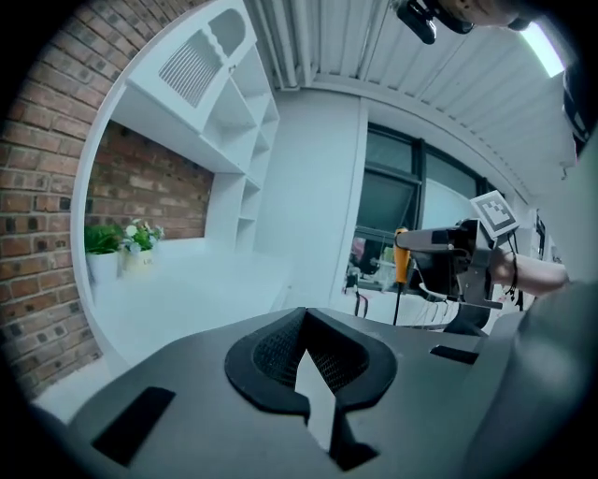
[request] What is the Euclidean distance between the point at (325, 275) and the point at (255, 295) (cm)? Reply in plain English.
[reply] Just about 101 centimetres.
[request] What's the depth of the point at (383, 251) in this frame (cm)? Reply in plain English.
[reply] The depth is 170 centimetres.
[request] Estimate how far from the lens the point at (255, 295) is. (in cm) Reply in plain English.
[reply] It's roughly 44 centimetres from the lens.
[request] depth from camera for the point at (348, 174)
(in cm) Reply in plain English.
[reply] I'd estimate 130 centimetres.
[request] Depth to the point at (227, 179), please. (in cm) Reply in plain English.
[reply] I'd say 76 centimetres.
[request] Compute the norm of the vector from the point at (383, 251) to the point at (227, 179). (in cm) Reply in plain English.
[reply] Around 185 centimetres.
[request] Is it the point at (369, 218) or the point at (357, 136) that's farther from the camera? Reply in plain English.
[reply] The more distant is the point at (369, 218).
